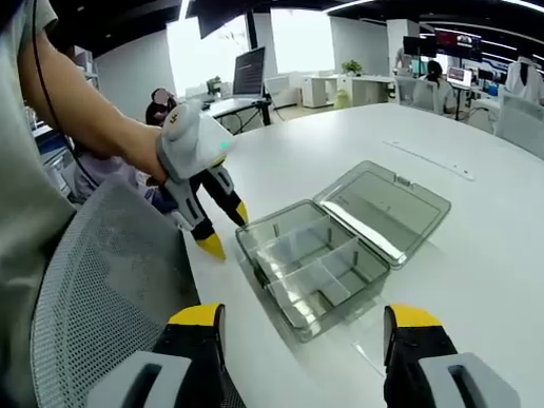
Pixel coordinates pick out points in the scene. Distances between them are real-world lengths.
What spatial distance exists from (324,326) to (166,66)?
14.201ft

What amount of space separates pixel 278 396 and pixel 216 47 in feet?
14.32

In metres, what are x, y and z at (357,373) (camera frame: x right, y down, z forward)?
(0.075, 0.160, 0.152)

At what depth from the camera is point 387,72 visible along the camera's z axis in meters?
4.54

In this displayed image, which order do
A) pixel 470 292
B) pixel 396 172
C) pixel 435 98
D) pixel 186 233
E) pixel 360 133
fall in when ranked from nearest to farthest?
pixel 470 292 → pixel 186 233 → pixel 396 172 → pixel 360 133 → pixel 435 98

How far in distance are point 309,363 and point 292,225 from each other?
7.66 inches

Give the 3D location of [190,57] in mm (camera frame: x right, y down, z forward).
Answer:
(-1525, -2579, 3130)

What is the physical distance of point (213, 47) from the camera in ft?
10.38

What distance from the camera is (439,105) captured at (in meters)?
1.46

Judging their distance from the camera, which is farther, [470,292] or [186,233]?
[186,233]

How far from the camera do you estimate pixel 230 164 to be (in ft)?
2.01

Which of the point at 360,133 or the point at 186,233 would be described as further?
the point at 360,133

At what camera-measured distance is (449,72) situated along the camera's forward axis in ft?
5.54

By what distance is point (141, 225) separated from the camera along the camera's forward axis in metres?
0.30

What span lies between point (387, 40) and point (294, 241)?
6513 mm

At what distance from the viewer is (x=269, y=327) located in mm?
216

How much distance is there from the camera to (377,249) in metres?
0.23

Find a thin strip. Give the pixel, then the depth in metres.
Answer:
[427, 157], 0.475 metres

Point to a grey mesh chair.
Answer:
[99, 289]

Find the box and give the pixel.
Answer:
(311, 263)
